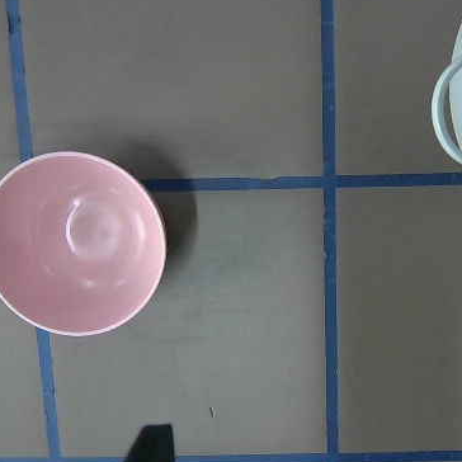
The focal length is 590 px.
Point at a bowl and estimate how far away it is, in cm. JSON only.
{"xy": [70, 230], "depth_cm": 46.8}
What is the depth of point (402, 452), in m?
0.504
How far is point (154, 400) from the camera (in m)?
0.500
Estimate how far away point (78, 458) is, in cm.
50.9
